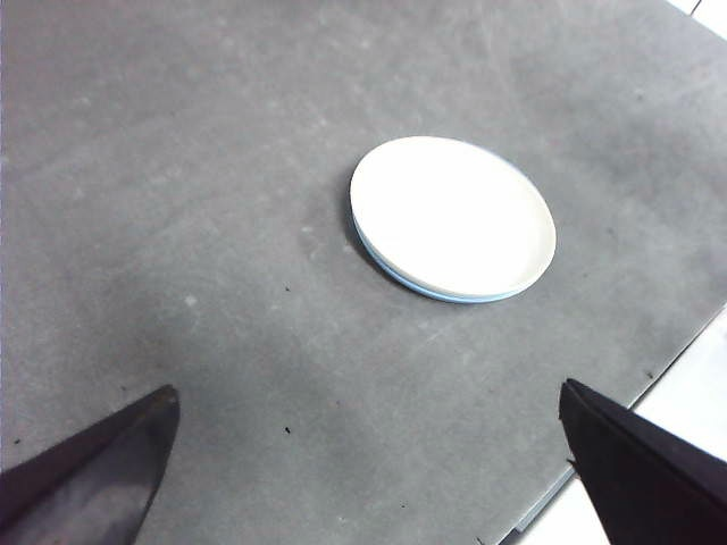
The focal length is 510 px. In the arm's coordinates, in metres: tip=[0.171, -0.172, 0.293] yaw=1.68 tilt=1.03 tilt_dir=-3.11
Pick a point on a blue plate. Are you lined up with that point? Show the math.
Blue plate: pixel (392, 274)
Going straight down, the gripper lands: below the image
Error right in the image ≈ 0.049 m
Error up in the image ≈ 0.231 m
Image right, in the arm's axes = (cos(yaw), sin(yaw)) = (cos(1.68), sin(1.68)) = (-0.109, 0.994)
Image up, in the arm's axes = (-sin(yaw), cos(yaw)) = (-0.994, -0.109)
Move = error right · image right + error up · image up = 0.049 · (-0.109, 0.994) + 0.231 · (-0.994, -0.109) = (-0.235, 0.024) m
Goal = tip + move = (0.171, -0.172) + (-0.235, 0.024) = (-0.064, -0.148) m
Distance to move = √((-0.235)² + 0.024²) = 0.236 m
Lined up (within 0.02 m)? 0.236 ≥ 0.02, so no
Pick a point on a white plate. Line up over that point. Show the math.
White plate: pixel (451, 217)
Going straight down, the gripper lands: below the image
Error right in the image ≈ 0.113 m
Error up in the image ≈ 0.311 m
Image right, in the arm's axes = (cos(yaw), sin(yaw)) = (cos(1.68), sin(1.68)) = (-0.109, 0.994)
Image up, in the arm's axes = (-sin(yaw), cos(yaw)) = (-0.994, -0.109)
Move = error right · image right + error up · image up = 0.113 · (-0.109, 0.994) + 0.311 · (-0.994, -0.109) = (-0.321, 0.078) m
Goal = tip + move = (0.171, -0.172) + (-0.321, 0.078) = (-0.150, -0.094) m
Distance to move = √((-0.321)² + 0.078²) = 0.330 m
Lined up to begin with (within 0.02 m)? 0.330 ≥ 0.02, so no
